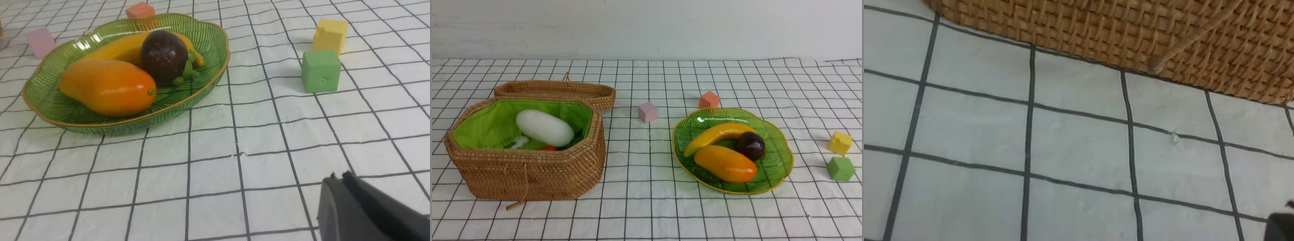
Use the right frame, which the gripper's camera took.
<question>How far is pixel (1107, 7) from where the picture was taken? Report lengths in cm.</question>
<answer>The camera is 27.6 centimeters from pixel (1107, 7).</answer>
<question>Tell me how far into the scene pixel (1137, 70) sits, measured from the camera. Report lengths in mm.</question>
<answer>The depth is 309 millimeters.</answer>
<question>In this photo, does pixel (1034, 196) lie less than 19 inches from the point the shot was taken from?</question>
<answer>Yes</answer>
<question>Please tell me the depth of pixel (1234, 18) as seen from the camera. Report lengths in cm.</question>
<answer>Depth: 28.2 centimeters.</answer>
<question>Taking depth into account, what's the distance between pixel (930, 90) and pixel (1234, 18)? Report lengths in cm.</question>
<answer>14.2 centimeters</answer>
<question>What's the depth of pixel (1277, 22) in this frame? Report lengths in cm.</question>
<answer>28.3 centimeters, roughly.</answer>
